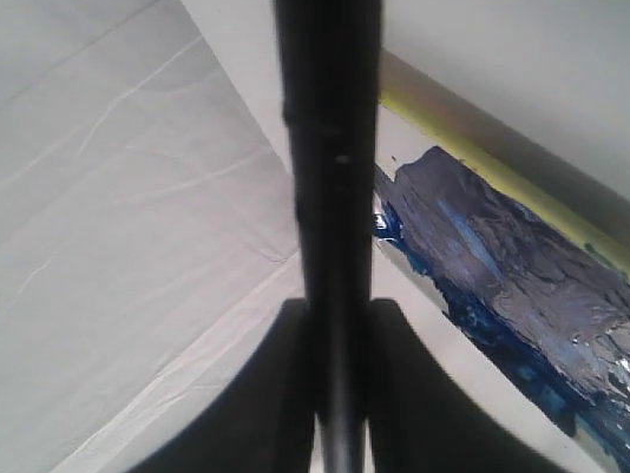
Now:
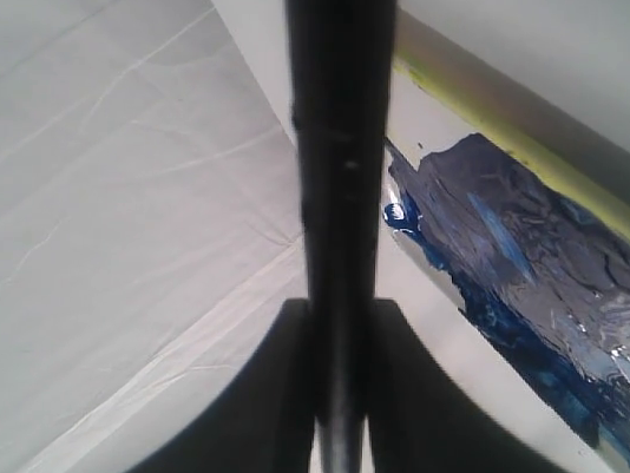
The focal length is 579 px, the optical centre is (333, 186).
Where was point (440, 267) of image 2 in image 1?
[423, 272]
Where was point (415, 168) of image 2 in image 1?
[392, 179]
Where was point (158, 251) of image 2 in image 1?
[156, 272]
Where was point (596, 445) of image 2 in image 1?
[574, 434]
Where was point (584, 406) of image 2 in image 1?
[561, 397]
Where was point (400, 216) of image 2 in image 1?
[383, 226]
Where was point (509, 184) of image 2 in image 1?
[471, 191]
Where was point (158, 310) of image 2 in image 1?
[157, 331]
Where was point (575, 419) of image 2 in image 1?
[553, 410]
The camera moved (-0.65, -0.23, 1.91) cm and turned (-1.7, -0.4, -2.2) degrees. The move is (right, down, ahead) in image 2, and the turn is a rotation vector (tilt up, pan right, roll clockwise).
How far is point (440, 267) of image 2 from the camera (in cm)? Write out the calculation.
Match in image 1: (423, 272)
Lens distortion: small
Without the rotation = (423, 272) rotated by (1.7, 0.4, 2.2) degrees = (424, 258)
Parallax in x = 424 - 440 = -16 px
Pixels from centre = 424 - 333 = 91 px
Depth = (focal length · move right - pixels from centre · move ahead) / parallax = (579 · (-0.65) - 91 · 1.91) / (-16) = (-376.35 - 173.81) / (-16) = -550.16 / (-16) = 34.4 cm
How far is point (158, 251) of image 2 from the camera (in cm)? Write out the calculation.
Match in image 1: (156, 272)
Lens distortion: small
Without the rotation = (156, 272) rotated by (1.7, 0.4, 2.2) degrees = (158, 248)
Parallax in y = 248 - 251 = -3 px, too small to triangulate
Depth ≈ 64.9 cm
